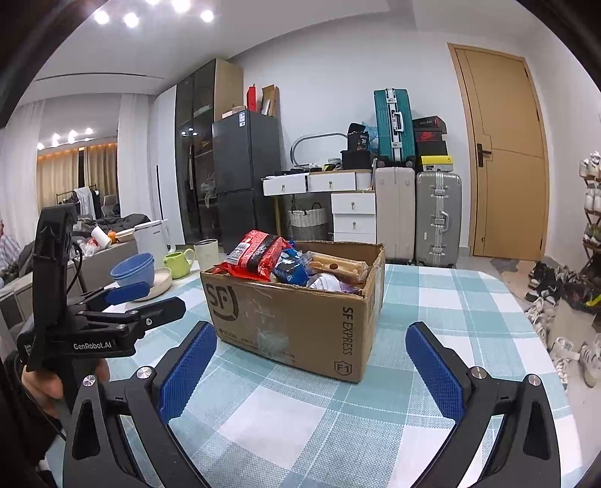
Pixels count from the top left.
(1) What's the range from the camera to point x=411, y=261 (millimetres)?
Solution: 1682mm
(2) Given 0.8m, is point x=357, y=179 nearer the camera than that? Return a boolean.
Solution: False
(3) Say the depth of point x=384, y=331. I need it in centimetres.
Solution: 29.4cm
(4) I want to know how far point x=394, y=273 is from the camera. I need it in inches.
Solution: 18.9in
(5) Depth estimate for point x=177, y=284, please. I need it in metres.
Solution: 0.726m
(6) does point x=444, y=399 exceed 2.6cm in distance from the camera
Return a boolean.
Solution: True
